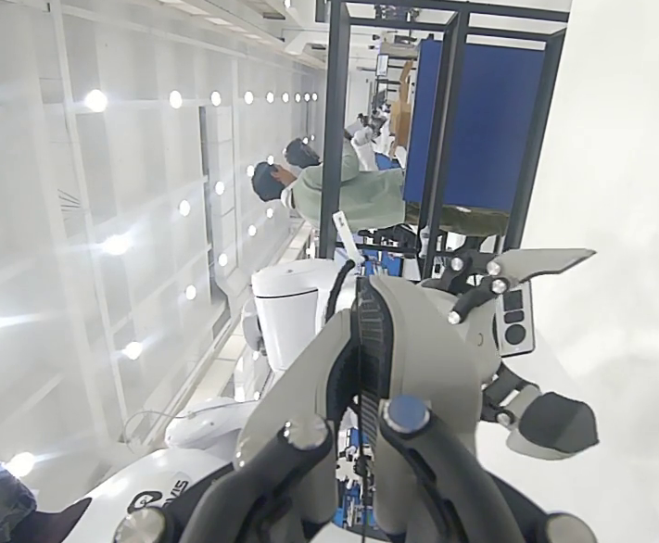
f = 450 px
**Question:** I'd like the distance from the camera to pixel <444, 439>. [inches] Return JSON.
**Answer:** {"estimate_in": 3.2}

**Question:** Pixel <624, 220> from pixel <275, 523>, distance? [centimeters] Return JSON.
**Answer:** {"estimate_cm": 50.2}

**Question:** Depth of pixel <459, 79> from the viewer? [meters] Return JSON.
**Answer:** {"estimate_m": 1.350}

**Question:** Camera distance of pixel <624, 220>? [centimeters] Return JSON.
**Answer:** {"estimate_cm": 45.3}

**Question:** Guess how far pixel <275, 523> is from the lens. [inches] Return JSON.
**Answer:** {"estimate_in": 3.0}

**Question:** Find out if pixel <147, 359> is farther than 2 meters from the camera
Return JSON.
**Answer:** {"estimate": true}

